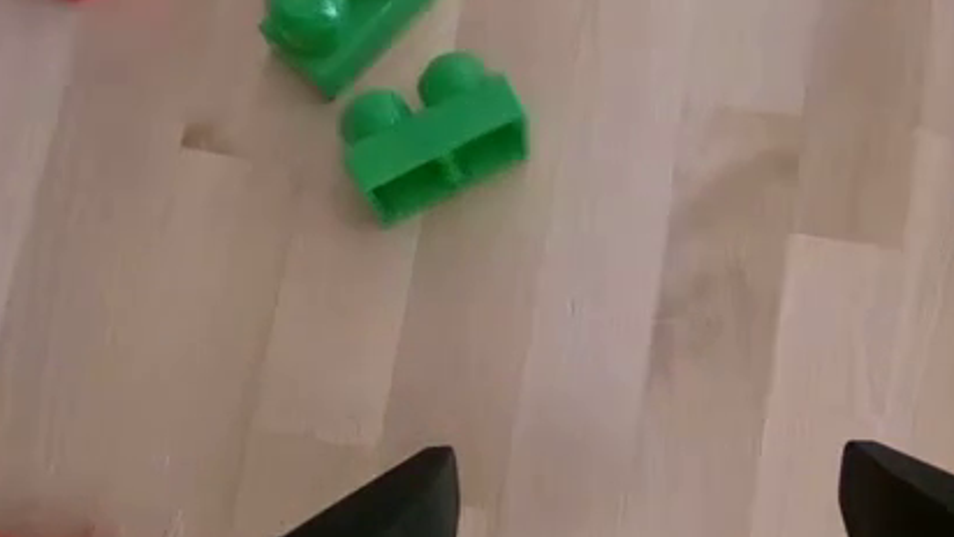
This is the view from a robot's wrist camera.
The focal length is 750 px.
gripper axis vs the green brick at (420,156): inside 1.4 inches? no
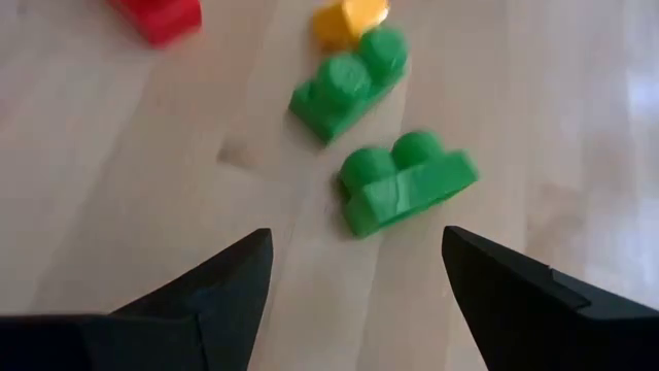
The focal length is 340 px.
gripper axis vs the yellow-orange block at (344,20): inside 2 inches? no
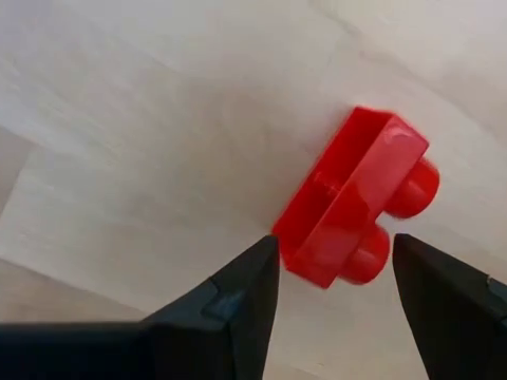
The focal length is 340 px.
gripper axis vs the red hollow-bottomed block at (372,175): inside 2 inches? yes
